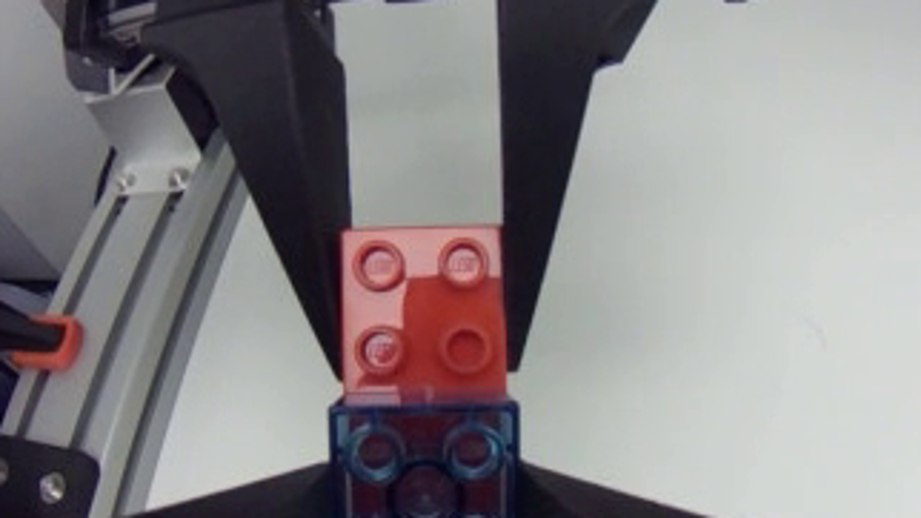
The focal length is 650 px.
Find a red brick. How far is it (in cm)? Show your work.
Position in the image: (427, 310)
Opposite edges: (341, 314), (504, 314)
Apparent size = 504 - 341 = 163 px
Actual size ≈ 3.2 cm
Depth = focal length * actual size / apparent size = 650 * 3.2 / 163 = 12.8 cm
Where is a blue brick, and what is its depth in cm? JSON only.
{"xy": [424, 490], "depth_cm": 10.7}
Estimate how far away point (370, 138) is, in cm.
39.5
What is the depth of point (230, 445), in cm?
29.3
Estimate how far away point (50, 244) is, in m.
1.299
